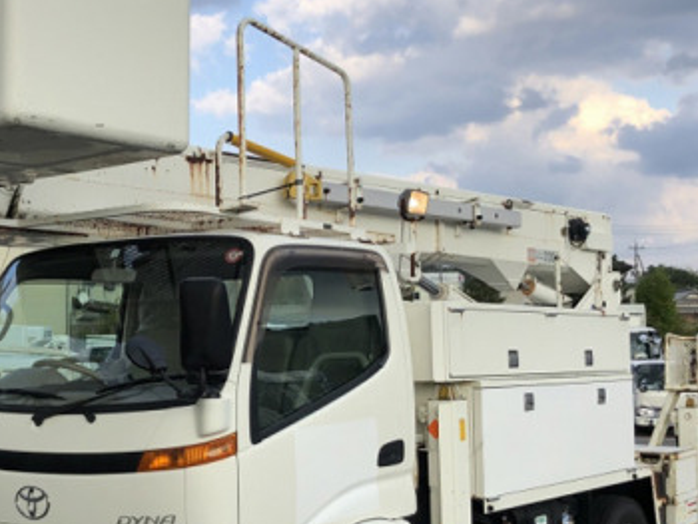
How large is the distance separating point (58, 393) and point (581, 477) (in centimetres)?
334

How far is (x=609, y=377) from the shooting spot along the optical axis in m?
6.73

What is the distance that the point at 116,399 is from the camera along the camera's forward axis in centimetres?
404

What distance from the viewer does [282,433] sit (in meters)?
4.24

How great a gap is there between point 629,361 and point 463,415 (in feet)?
7.38

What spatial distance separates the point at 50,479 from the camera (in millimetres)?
4008

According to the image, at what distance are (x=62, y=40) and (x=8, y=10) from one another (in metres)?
0.24

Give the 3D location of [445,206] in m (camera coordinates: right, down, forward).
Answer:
(0.60, -0.35, 6.81)

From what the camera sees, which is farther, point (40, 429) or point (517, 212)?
point (517, 212)

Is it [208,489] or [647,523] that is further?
[647,523]

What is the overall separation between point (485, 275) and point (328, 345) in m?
2.88

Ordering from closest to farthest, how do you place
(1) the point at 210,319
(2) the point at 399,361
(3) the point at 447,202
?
(1) the point at 210,319, (2) the point at 399,361, (3) the point at 447,202

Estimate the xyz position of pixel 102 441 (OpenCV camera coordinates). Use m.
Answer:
(-0.94, 0.69, 3.94)

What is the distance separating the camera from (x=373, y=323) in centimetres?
499

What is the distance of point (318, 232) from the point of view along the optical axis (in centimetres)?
505

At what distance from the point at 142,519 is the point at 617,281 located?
17.9 ft

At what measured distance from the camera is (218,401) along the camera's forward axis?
395 cm

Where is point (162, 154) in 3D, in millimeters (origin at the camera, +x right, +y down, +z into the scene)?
(-790, -458, 4401)

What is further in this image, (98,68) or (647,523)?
(647,523)

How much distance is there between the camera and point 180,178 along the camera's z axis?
5487 mm

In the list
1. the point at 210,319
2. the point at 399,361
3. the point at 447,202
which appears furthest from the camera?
the point at 447,202

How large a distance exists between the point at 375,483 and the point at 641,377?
18.7 m

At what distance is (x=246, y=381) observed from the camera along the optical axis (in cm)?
411
